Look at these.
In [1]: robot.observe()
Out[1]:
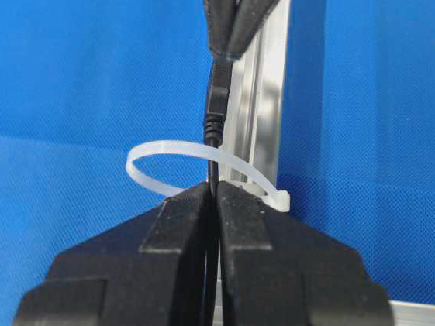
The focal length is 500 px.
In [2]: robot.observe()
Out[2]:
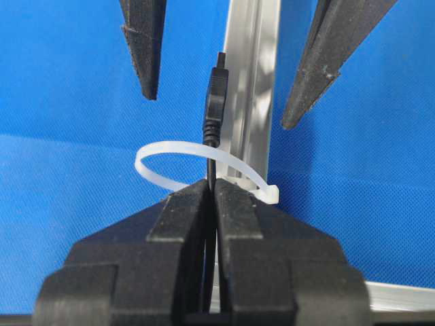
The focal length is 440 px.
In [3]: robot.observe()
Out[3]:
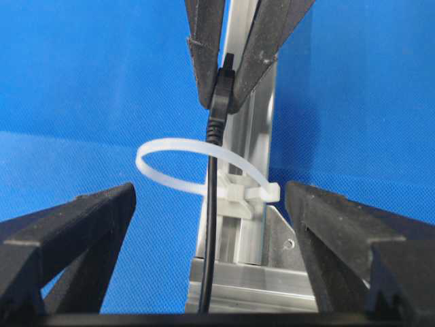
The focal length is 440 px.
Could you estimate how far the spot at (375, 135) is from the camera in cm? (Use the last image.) I'd say 25.0 centimeters.
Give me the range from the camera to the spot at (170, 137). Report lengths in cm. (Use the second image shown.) I'd say 25.1 centimeters.
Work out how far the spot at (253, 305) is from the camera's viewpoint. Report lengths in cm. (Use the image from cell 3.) 18.7 centimeters from the camera.
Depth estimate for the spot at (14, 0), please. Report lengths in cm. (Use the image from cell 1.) The camera is 29.1 centimeters from the spot at (14, 0).
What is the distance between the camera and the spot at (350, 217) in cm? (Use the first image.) It's roughly 23.3 centimeters from the lens.
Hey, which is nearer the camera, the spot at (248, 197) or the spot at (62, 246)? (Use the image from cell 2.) The spot at (248, 197), by the look of it.
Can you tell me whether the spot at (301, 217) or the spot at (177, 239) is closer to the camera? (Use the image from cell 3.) Should be the spot at (301, 217).
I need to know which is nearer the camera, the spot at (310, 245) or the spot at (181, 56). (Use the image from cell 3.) The spot at (310, 245) is closer.
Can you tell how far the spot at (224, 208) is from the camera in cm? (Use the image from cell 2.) That's 11.4 centimeters.
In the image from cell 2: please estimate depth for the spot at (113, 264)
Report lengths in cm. 8.3 centimeters, roughly.
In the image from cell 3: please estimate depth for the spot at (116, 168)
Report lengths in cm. It's 24.1 centimeters away.
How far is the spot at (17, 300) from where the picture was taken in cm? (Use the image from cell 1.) Estimated at 21.5 centimeters.
